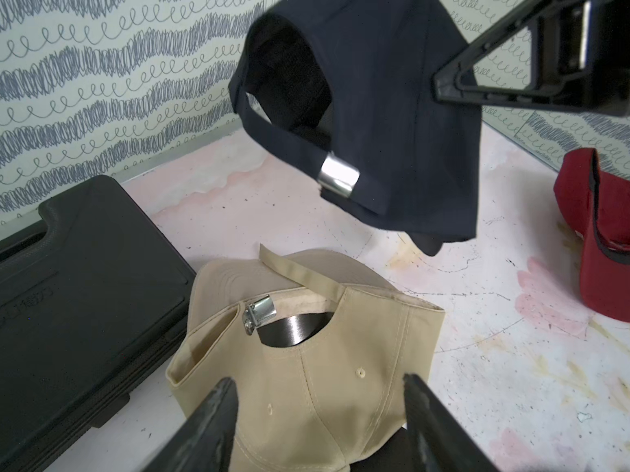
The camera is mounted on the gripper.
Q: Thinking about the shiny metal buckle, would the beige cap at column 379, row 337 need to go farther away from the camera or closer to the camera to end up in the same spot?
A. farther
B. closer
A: B
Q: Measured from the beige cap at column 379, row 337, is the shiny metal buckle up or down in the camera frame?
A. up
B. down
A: A
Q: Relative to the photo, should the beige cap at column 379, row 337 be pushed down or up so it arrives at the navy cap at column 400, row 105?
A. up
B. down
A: A
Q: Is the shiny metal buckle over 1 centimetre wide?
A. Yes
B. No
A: A
